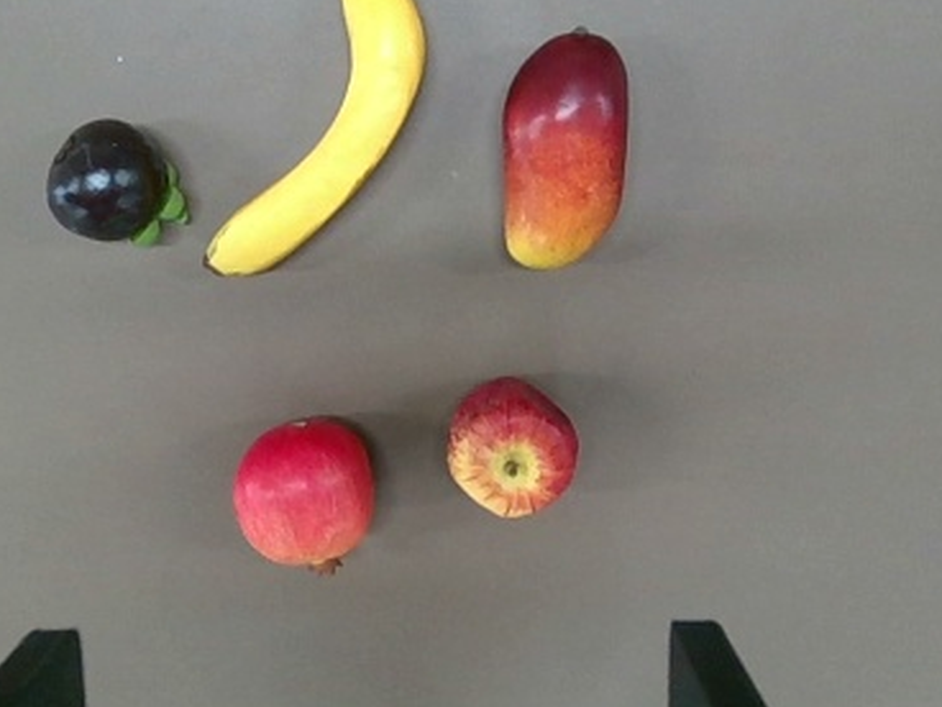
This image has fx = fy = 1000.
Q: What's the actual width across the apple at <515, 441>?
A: 0.071 m
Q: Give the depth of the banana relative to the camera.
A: 0.513 m
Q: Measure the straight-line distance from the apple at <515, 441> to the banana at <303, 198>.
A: 0.167 m
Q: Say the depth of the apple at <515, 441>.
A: 0.514 m
